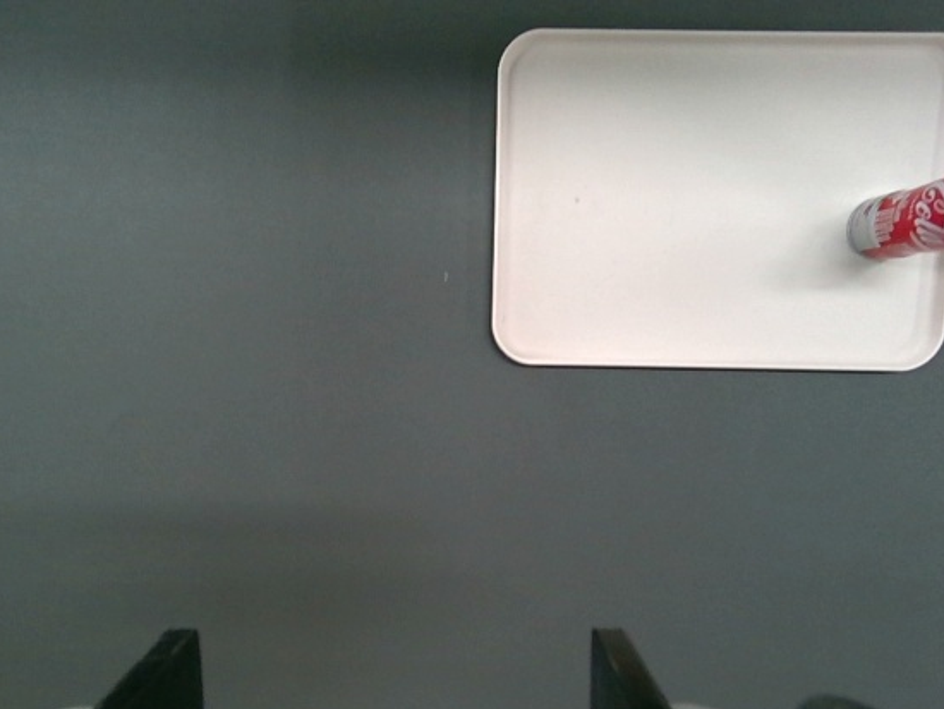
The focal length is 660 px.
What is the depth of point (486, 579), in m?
0.593
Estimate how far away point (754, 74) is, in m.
0.533
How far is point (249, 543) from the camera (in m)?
0.591
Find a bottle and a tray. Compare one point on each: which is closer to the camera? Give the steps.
Bottle: at (912, 220), depth ≈ 47.8 cm
Tray: at (682, 189), depth ≈ 54.6 cm
Compare the depths: 47.8 < 54.6
Closer to the camera: bottle
